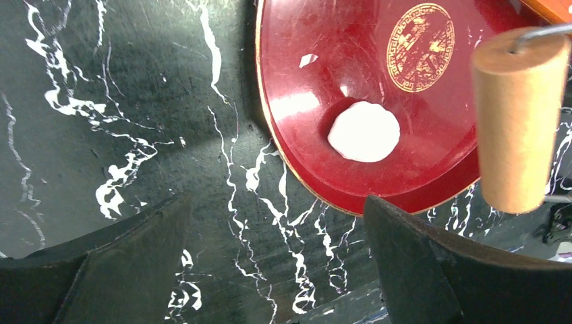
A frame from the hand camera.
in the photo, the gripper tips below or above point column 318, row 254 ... above
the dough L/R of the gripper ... right
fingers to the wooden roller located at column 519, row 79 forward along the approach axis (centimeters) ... 1.2
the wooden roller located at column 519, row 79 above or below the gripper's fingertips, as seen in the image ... above
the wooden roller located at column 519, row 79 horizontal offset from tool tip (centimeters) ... right 9.2
